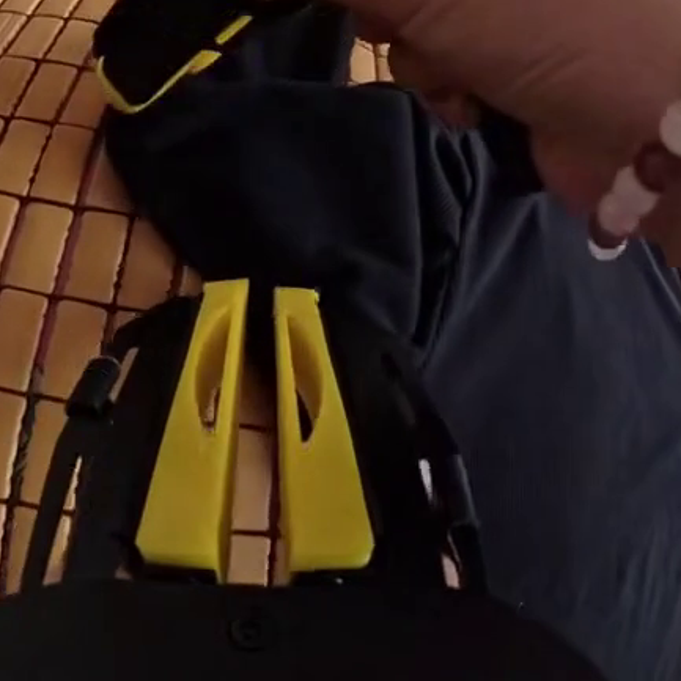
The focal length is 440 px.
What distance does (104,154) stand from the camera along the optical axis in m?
0.172

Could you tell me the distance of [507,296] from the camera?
24.4 centimetres

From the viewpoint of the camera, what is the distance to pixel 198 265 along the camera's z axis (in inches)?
7.02

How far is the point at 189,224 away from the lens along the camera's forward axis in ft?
0.570
